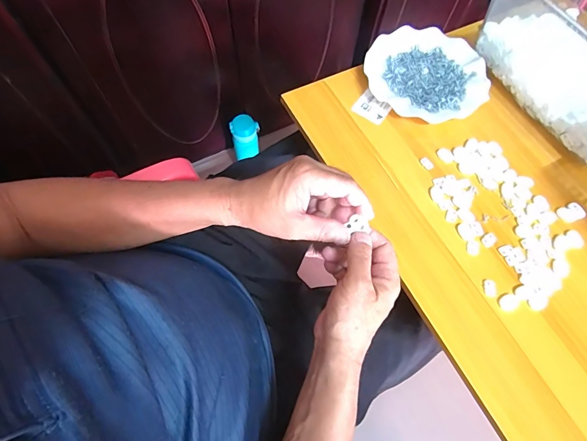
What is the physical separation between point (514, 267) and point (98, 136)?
78.7 centimetres

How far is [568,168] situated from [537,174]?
51mm

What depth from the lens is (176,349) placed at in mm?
281

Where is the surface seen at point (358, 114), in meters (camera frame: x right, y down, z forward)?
(0.098, -0.159, 0.526)

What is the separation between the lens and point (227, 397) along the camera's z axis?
0.993 feet

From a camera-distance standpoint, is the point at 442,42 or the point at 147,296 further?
the point at 442,42

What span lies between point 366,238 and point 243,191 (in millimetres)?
133

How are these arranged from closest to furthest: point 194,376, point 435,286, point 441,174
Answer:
1. point 194,376
2. point 435,286
3. point 441,174

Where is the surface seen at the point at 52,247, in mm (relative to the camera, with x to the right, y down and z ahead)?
(-238, 27, 346)

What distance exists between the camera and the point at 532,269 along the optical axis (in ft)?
1.421

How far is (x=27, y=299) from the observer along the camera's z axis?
0.224 metres

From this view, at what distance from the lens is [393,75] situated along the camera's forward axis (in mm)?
543

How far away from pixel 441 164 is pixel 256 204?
0.972ft

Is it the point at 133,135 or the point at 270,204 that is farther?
the point at 133,135

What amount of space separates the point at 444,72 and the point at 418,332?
1.308 ft

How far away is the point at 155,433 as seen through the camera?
0.234 m

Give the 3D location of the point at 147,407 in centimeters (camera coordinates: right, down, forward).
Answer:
(-10.0, 12.8, 24.1)

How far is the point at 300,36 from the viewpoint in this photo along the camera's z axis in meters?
0.800

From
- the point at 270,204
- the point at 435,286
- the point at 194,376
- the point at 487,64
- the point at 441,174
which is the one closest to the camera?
the point at 194,376

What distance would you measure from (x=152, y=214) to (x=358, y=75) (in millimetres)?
388

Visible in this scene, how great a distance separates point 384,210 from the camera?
0.475 m

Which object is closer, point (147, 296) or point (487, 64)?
point (147, 296)

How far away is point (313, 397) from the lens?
0.316 metres
